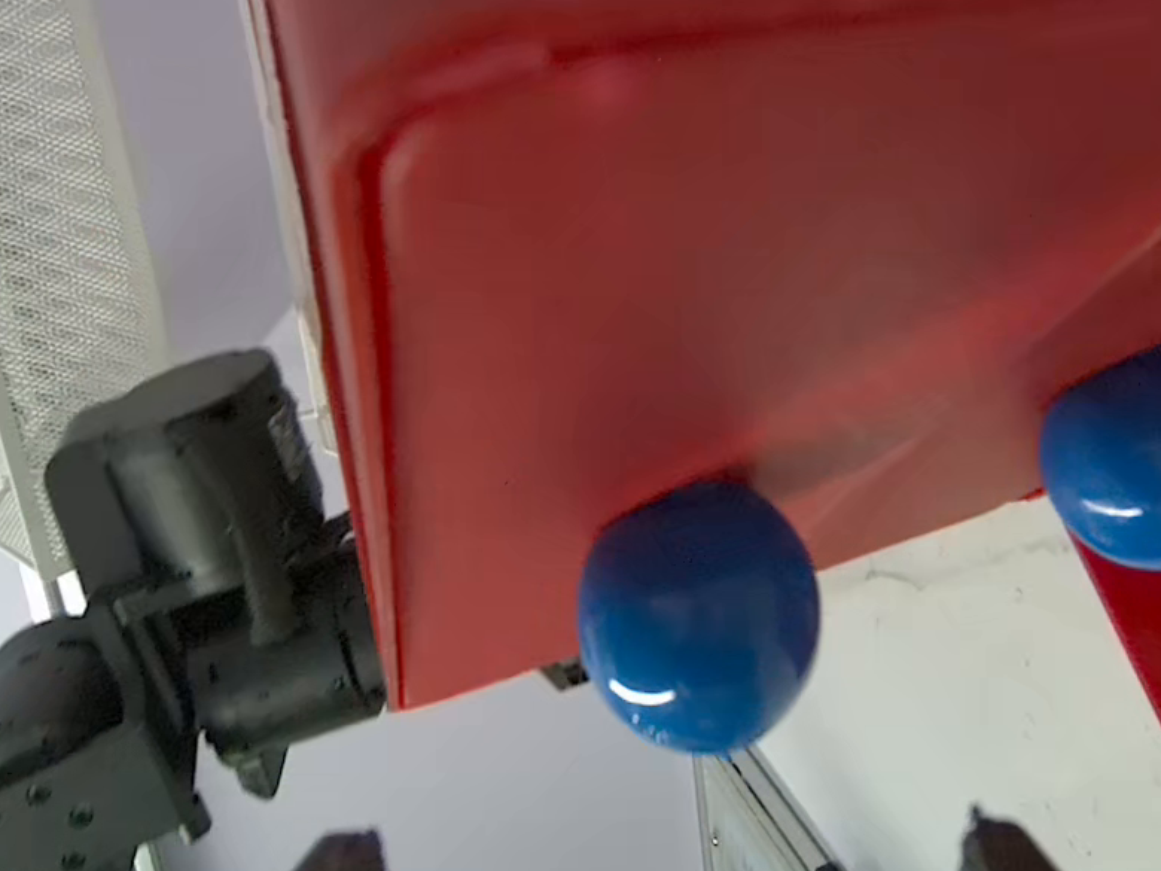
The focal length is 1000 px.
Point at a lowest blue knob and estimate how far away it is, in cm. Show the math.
Pixel: (698, 602)
Endpoints: (579, 618), (819, 618)
Size in the image = 819 - 579 = 240 px
Physical size ~ 2.9 cm
Depth = focal length * physical size / size in the image = 1000 * 2.9 / 240 = 12.1 cm
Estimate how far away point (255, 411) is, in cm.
31.0
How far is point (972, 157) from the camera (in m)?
0.07
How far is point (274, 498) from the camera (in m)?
0.31
